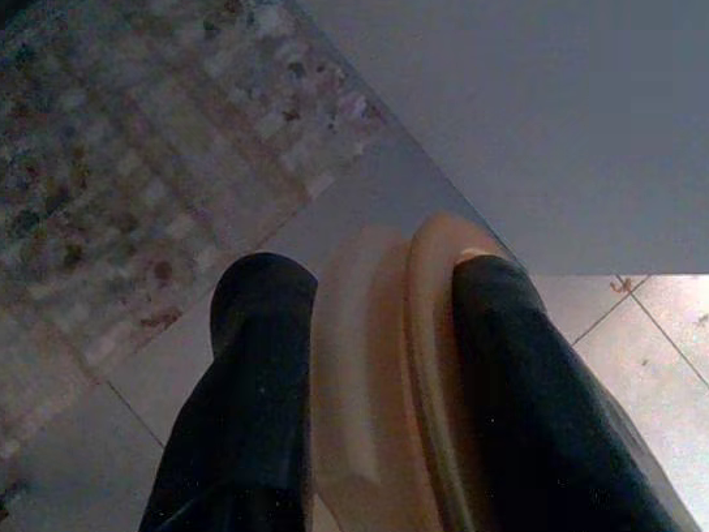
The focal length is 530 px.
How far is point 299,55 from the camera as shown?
0.672 m

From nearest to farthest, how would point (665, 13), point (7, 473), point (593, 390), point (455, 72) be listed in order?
point (593, 390) → point (665, 13) → point (455, 72) → point (7, 473)

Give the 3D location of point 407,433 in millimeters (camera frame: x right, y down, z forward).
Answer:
(6, 20, 64)

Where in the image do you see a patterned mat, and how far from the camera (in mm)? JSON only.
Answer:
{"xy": [93, 168], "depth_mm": 649}

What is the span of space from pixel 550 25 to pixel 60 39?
594mm

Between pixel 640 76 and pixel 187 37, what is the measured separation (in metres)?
0.551

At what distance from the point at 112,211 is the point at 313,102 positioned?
289mm

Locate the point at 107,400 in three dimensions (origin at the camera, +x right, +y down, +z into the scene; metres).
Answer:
(-0.316, 0.172, 0.668)

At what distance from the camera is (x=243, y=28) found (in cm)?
66.4

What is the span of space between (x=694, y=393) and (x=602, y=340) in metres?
0.145

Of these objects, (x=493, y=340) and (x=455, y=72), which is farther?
(x=455, y=72)

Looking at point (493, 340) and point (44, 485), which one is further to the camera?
point (44, 485)

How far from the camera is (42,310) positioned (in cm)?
65.1

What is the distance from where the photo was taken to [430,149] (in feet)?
2.175

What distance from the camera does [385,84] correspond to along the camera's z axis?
0.625 meters

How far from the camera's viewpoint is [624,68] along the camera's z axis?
0.988ft

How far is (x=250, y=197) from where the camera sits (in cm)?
67.3

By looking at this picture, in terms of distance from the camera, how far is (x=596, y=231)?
463 millimetres
